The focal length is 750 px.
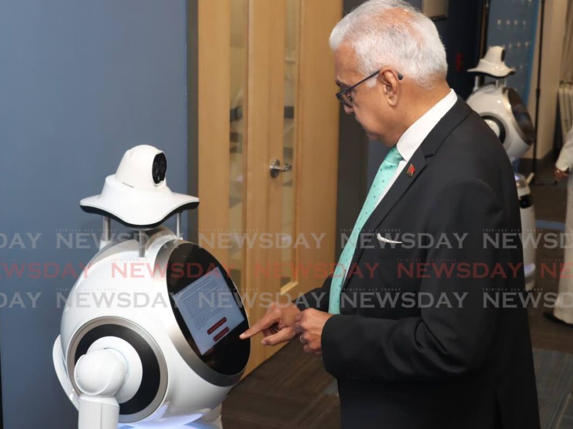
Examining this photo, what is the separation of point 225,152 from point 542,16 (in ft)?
20.5

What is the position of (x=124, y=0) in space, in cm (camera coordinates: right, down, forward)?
(-48, -63, 220)

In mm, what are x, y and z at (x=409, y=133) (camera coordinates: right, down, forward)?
(245, -162, 1495)

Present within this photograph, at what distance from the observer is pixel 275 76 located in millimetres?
3217

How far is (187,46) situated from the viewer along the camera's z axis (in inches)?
99.6

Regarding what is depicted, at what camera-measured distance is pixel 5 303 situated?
190 cm

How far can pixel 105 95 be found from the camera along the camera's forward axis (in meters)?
2.15

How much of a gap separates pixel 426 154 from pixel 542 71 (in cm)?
738

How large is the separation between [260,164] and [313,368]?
1019 mm

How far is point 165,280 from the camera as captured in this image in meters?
1.51

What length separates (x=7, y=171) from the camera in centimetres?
185

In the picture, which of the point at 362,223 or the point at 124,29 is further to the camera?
the point at 124,29

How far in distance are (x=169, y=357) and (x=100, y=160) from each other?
88 cm

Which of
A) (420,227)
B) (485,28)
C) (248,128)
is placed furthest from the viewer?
(485,28)

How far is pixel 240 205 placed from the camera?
3.10 m

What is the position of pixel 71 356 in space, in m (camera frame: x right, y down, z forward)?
(-0.43, 0.28, 1.49)

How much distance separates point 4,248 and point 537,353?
9.06 ft

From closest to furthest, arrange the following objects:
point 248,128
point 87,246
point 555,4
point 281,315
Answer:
point 281,315 < point 87,246 < point 248,128 < point 555,4

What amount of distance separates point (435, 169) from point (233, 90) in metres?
1.65

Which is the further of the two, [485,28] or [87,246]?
[485,28]

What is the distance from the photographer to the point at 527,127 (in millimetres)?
4172

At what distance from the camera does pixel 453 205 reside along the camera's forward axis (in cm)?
135
